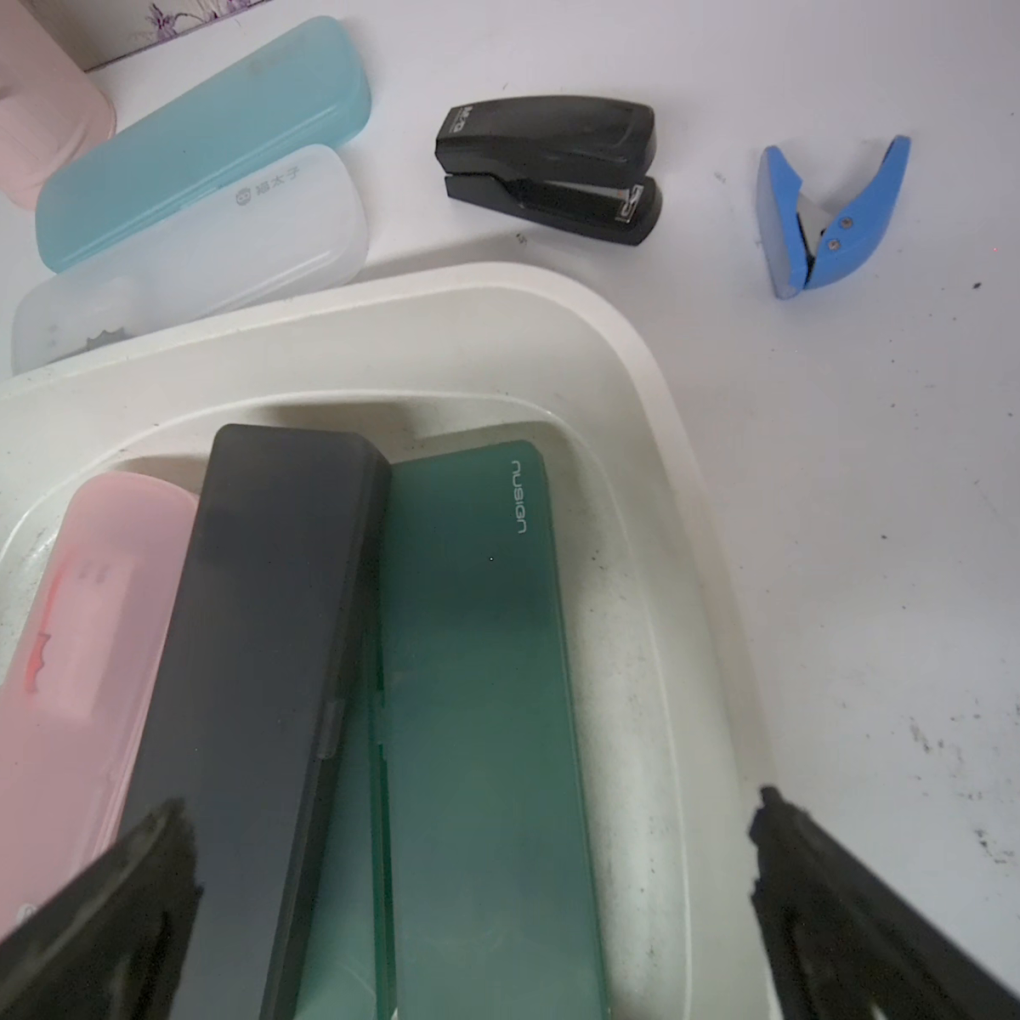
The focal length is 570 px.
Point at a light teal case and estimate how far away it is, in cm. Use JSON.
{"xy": [291, 97], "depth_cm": 32.9}
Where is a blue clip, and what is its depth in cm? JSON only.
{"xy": [818, 246], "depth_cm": 22.1}
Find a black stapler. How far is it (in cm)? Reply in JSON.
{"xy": [540, 157], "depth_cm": 24.7}
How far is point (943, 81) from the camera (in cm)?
24.5
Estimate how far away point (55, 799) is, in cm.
23.1
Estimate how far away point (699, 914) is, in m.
0.193
